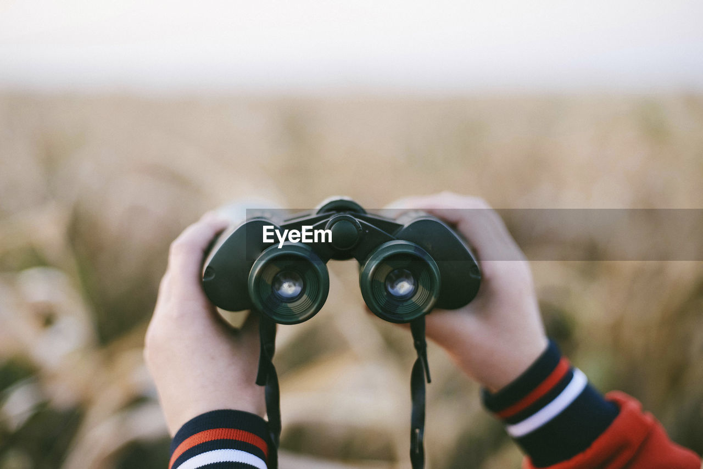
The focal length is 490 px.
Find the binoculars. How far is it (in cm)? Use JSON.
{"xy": [339, 232], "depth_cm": 31.5}
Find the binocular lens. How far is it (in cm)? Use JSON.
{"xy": [288, 283], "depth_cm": 29.9}
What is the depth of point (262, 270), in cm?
28.9
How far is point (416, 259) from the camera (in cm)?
29.8
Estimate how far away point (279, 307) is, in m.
0.291
